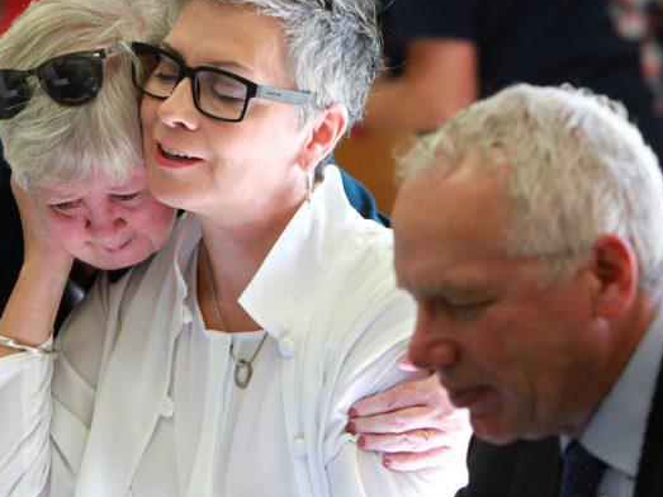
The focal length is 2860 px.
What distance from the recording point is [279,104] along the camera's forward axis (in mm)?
3970

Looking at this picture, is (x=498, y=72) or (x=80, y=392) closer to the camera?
(x=80, y=392)

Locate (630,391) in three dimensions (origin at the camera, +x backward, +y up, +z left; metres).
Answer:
(-3.05, -0.15, -0.32)

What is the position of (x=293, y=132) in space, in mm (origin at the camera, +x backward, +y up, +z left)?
(-4025, 163, 54)

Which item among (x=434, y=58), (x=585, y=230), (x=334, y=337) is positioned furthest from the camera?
(x=434, y=58)

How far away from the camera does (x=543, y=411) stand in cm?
307

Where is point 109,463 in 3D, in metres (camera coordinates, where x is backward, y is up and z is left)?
(-4.21, -0.32, 0.33)

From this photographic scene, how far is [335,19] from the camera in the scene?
407 centimetres

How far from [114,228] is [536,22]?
269cm

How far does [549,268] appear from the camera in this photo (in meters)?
2.91

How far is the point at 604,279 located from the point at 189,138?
3.58 ft

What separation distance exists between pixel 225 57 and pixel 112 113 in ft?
0.83

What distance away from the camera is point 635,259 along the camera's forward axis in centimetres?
294

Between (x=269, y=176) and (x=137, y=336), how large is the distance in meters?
0.45

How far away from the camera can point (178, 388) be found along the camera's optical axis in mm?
4251

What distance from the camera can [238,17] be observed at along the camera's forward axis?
3947 millimetres

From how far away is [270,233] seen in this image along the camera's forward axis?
4.18m

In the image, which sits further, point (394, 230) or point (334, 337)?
point (334, 337)

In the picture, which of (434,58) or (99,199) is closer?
(99,199)

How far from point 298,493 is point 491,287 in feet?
3.62

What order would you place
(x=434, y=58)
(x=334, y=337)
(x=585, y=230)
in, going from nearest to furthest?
1. (x=585, y=230)
2. (x=334, y=337)
3. (x=434, y=58)

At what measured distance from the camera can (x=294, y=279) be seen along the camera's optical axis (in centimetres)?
411

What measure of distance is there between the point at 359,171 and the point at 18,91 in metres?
2.80
